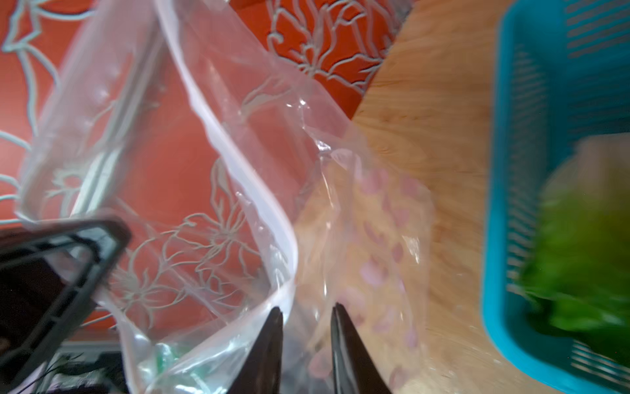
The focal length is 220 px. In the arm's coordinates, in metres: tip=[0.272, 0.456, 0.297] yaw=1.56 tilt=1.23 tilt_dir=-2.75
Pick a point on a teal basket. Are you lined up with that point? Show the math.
Teal basket: pixel (563, 71)
Where the gripper would land if lowered straight down: (491, 339)
Gap right in the picture ≈ 0.174 m
Gap up in the picture ≈ 0.254 m
Picture right, in the arm's axes = (cos(yaw), sin(yaw)) = (cos(1.56), sin(1.56)) = (0.011, 1.000)
Picture up, in the arm's axes = (-sin(yaw), cos(yaw)) = (-1.000, 0.011)
Move = gap right · picture right + gap up · picture up = 0.174 · (0.011, 1.000) + 0.254 · (-1.000, 0.011) = (-0.252, 0.177) m
Goal = tip + move = (0.272, 0.456) + (-0.252, 0.177) = (0.020, 0.633) m
Distance to move = √((-0.252)² + 0.177²) = 0.308 m
Lined up (within 0.02 m)? 0.308 ≥ 0.02, so no
